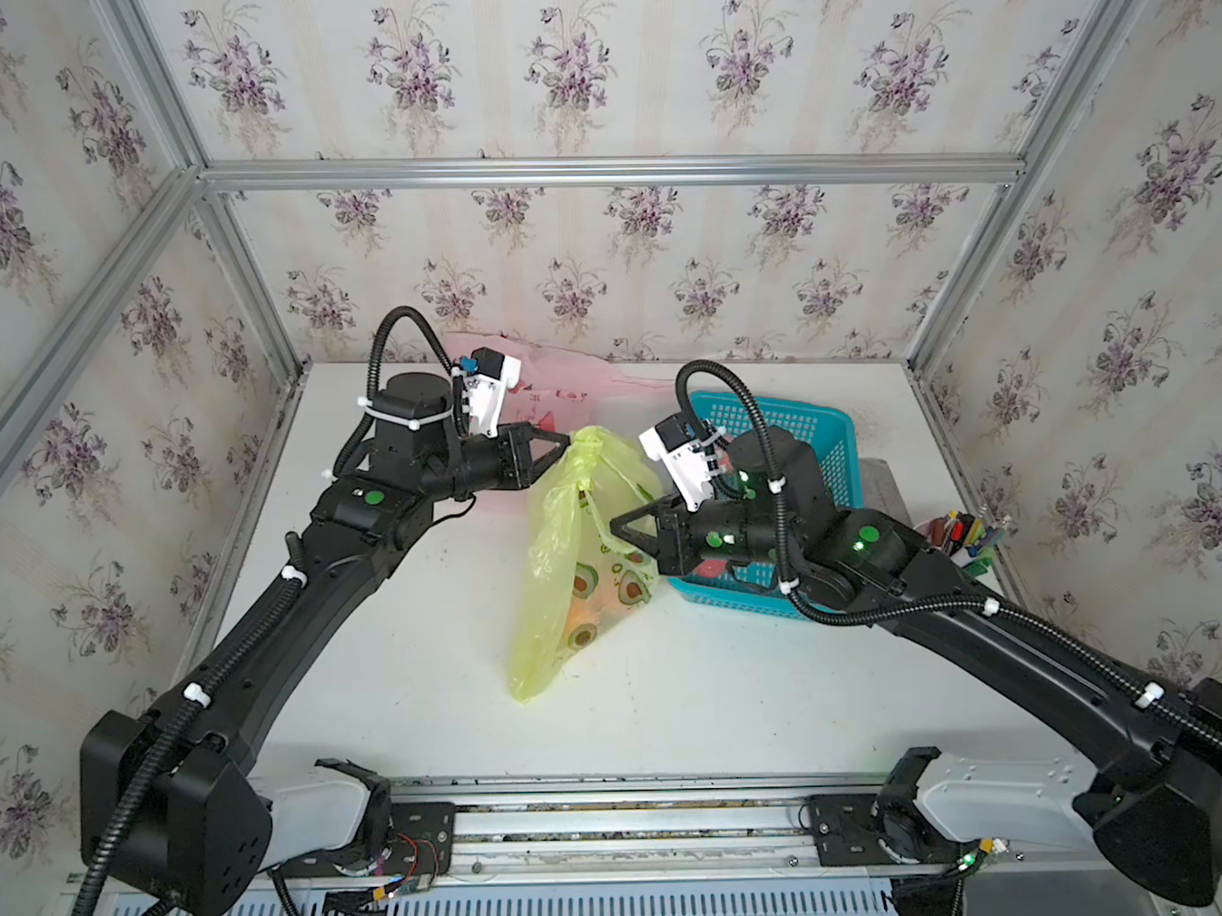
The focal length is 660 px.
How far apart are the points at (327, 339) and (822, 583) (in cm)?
98.9
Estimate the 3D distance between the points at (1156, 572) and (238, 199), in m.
1.32
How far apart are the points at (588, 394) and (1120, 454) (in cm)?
75.4
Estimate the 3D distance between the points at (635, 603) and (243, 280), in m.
0.80
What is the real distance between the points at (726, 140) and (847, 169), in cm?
18.0
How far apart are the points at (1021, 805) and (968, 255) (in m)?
0.85
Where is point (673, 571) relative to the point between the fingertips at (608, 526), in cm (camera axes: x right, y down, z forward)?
5.7, 2.8, -8.7
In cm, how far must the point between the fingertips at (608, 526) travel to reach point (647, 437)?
11.5
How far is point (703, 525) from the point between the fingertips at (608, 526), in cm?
11.8
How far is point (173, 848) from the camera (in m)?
0.39
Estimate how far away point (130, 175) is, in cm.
83.3
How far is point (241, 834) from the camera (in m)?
0.42
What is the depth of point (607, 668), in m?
0.86
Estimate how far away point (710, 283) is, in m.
1.15
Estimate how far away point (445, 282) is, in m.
1.14
